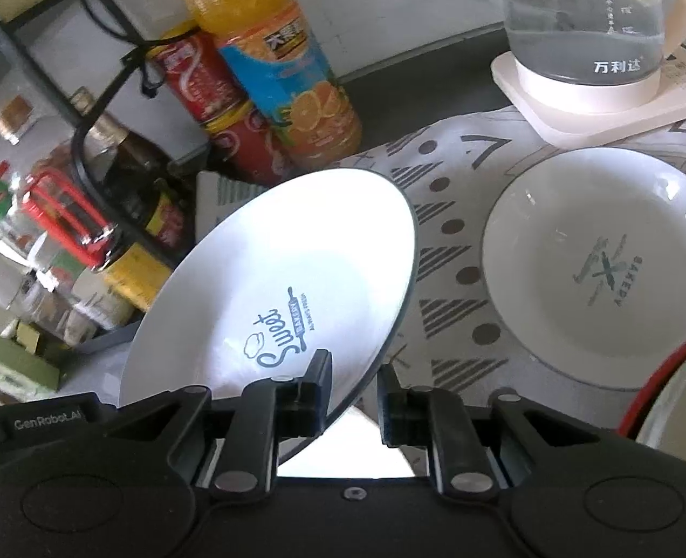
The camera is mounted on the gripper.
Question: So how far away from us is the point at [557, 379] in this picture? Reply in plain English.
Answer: About 0.209 m from the camera.

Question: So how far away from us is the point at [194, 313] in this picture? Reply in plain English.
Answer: About 0.235 m from the camera.

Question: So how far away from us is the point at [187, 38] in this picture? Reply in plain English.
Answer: About 0.306 m from the camera.

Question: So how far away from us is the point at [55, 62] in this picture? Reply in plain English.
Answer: About 0.324 m from the camera.

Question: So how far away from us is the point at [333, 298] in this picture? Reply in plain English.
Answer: About 0.198 m from the camera.

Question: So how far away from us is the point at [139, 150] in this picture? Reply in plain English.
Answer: About 0.357 m from the camera.

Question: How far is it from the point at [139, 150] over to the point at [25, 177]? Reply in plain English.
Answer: Just about 0.134 m.

